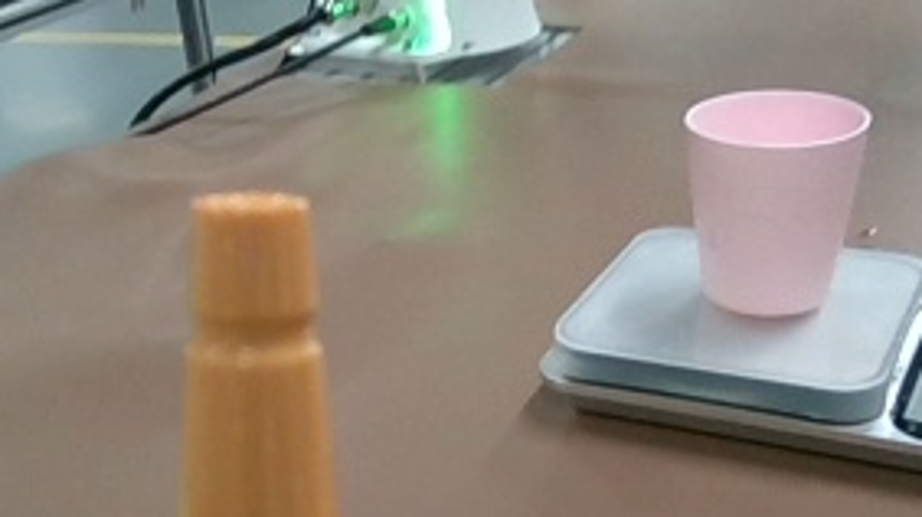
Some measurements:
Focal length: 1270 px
### How long is the pink cup please? Report lengths in centimeters.
10.4 centimetres

### Planning a pinch grasp: is the pink cup narrower than the 10 centimetres finger gap? Write 1 for yes and 0 for no.
1

### What's the length of the vector from the pink cup seen at (773,155) to the scale seen at (913,374)? Report lengths in centimeters.
11.6 centimetres

